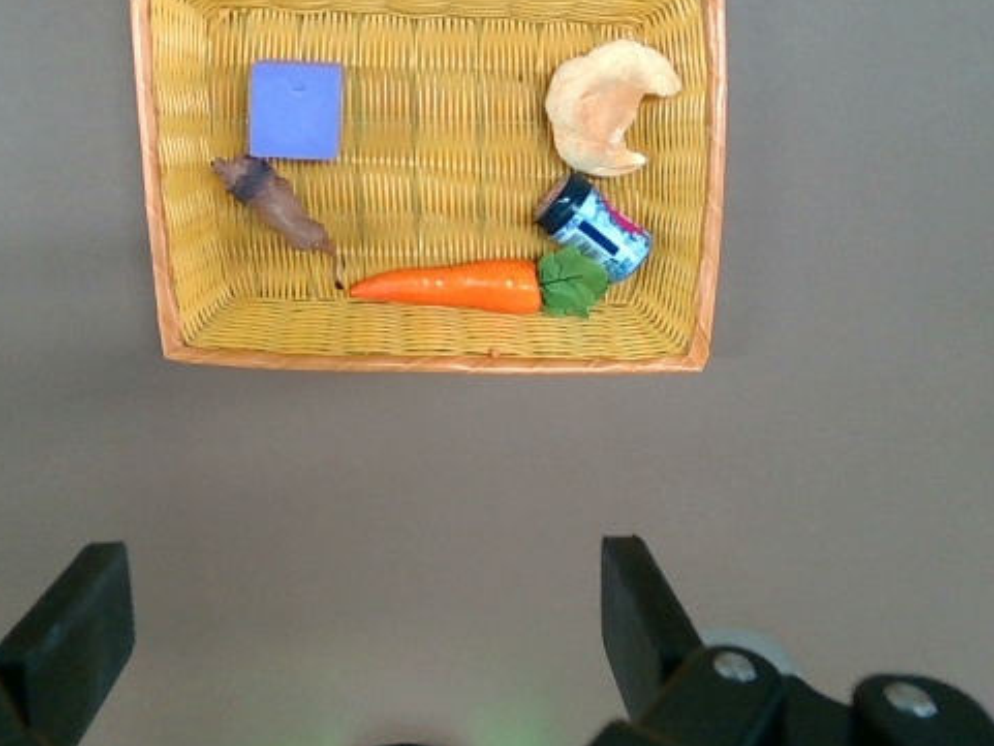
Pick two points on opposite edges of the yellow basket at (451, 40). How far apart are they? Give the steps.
Actual span ≈ 39.2 cm
Opposite edges: (143, 156), (721, 164)
Span in the image = √((721 − 143)² + (164 − 156)²) = 578 px
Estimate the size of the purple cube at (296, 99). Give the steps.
Actual span ≈ 6.3 cm
Opposite edges: (296, 63), (296, 158)
Span in the image = 158 − 63 = 95 px
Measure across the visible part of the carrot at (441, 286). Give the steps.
Actual span ≈ 13.8 cm
Opposite edges: (354, 286), (538, 286)
Span in the image = 538 − 354 = 184 px
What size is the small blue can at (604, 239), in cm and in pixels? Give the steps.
Actual span ≈ 8.4 cm
Opposite edges: (549, 190), (637, 268)
Span in the image = √((637 − 549)² + (268 − 190)²) = 118 px
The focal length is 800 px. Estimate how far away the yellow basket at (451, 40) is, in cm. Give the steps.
Depth = focal length × actual span ÷ span in the image = 800 × 39.2 ÷ 578 = 54.3 cm
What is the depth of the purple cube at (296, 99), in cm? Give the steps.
Depth = focal length × actual span ÷ span in the image = 800 × 6.3 ÷ 95 = 53.1 cm
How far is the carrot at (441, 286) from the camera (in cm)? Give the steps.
Depth = focal length × actual span ÷ span in the image = 800 × 13.8 ÷ 184 = 60.0 cm
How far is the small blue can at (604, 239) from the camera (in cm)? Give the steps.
Depth = focal length × actual span ÷ span in the image = 800 × 8.4 ÷ 118 = 56.9 cm
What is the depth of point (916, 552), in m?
0.664
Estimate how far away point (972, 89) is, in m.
0.597
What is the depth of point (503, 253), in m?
0.617
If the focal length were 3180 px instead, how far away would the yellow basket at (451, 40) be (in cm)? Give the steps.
Depth = focal length × actual span ÷ span in the image = 3180 × 39.2 ÷ 578 = 215.7 cm
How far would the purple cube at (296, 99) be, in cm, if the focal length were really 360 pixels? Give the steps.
Depth = focal length × actual span ÷ span in the image = 360 × 6.3 ÷ 95 = 23.9 cm
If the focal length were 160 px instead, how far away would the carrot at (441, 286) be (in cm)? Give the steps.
Depth = focal length × actual span ÷ span in the image = 160 × 13.8 ÷ 184 = 12.0 cm
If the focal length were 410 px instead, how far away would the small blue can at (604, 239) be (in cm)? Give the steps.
Depth = focal length × actual span ÷ span in the image = 410 × 8.4 ÷ 118 = 29.2 cm
